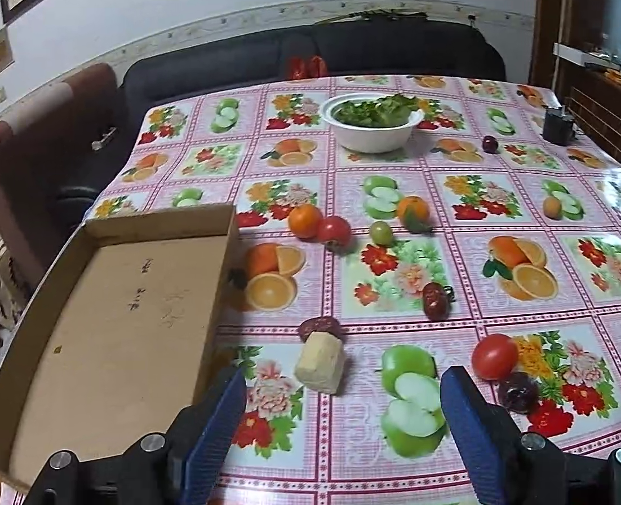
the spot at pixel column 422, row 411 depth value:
20.5 centimeters.
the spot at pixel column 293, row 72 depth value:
131.2 centimeters.
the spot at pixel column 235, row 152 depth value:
51.8 centimeters.
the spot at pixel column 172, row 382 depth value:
23.4 centimeters.
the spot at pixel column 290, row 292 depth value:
30.0 centimeters.
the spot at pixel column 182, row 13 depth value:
139.8 centimeters.
